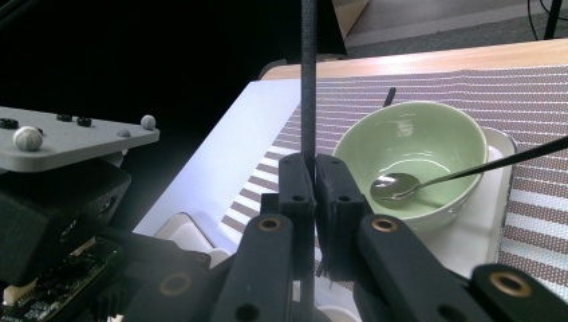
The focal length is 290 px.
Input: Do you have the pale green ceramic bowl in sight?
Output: yes
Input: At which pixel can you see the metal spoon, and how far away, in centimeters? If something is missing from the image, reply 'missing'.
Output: (402, 184), 26.0cm
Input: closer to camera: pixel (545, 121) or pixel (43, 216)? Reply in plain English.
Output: Pixel (43, 216) is in front.
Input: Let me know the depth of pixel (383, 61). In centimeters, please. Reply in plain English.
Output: Somewhere near 45.5cm.
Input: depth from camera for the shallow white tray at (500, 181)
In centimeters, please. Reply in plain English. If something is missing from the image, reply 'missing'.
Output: Roughly 24.7cm from the viewpoint.
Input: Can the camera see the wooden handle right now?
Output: no
